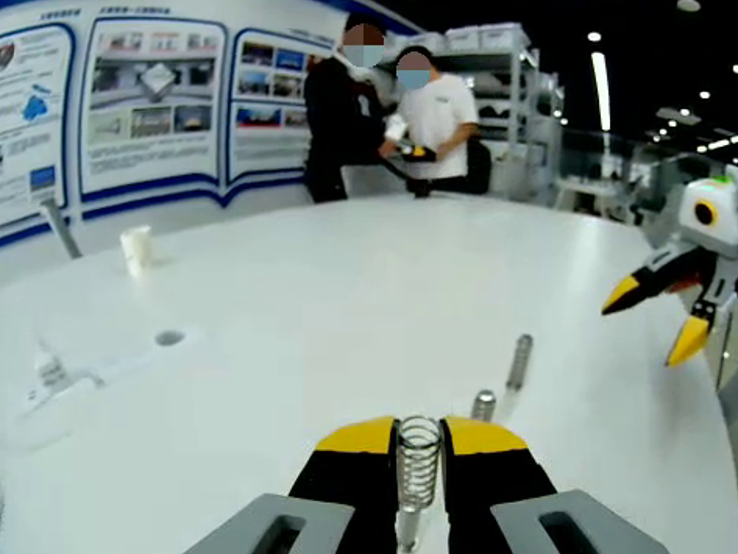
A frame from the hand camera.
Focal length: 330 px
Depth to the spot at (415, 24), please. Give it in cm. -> Depth: 280.4 cm.
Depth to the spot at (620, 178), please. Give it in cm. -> Depth: 412.3 cm.
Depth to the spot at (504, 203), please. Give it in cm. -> Depth: 148.1 cm.
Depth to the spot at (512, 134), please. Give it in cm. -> Depth: 189.0 cm.
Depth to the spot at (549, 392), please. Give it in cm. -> Depth: 27.3 cm.
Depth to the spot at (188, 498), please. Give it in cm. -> Depth: 16.7 cm.
